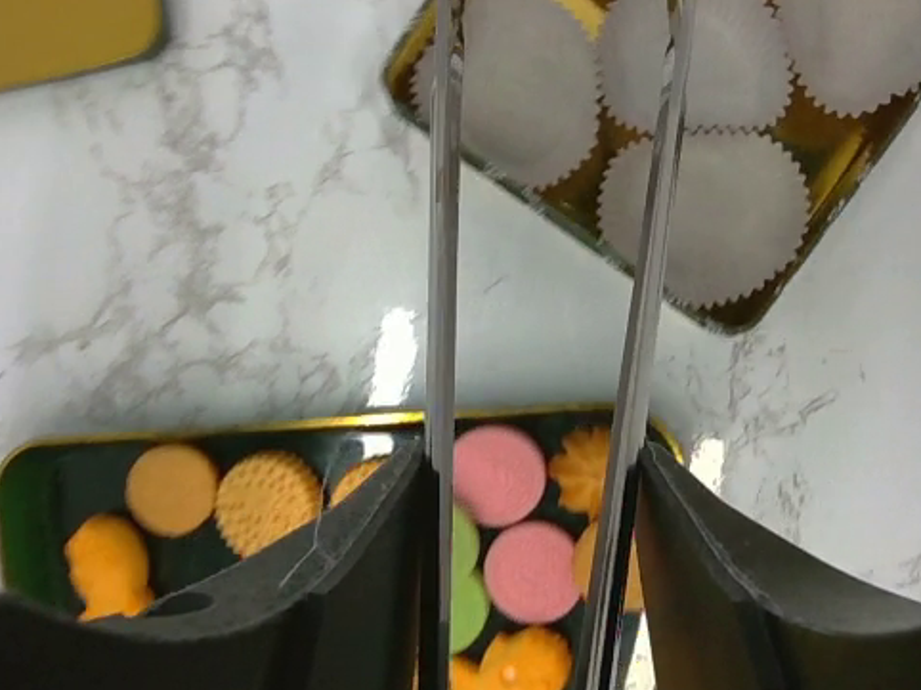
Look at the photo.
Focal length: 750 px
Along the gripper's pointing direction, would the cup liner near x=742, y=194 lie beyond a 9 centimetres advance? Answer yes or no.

Yes.

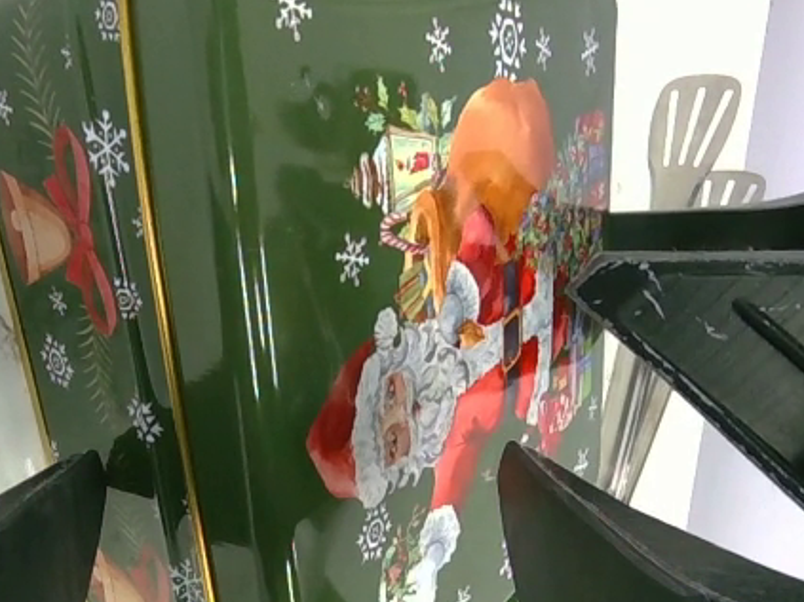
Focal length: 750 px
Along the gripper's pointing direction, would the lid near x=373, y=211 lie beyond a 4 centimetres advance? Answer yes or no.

No.

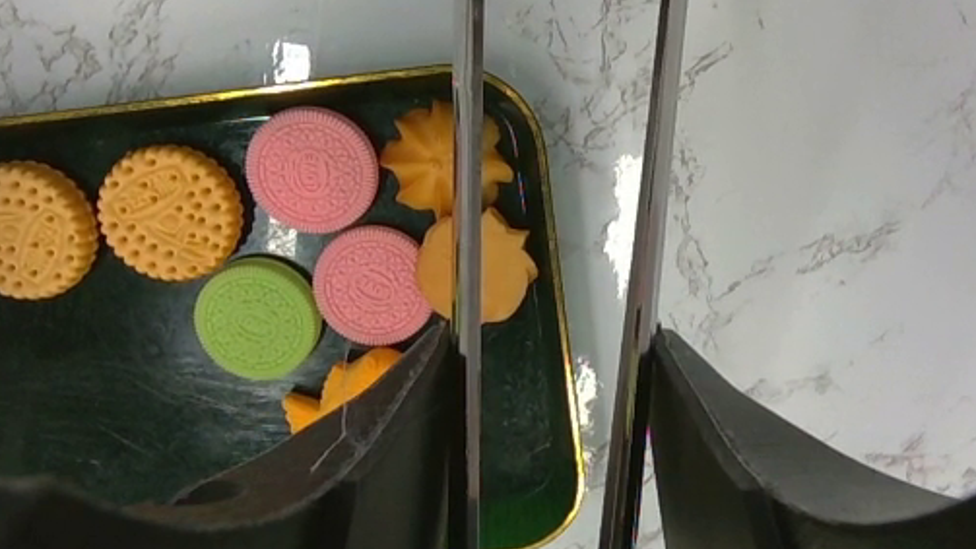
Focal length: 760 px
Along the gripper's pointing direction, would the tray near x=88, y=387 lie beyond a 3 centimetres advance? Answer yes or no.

Yes.

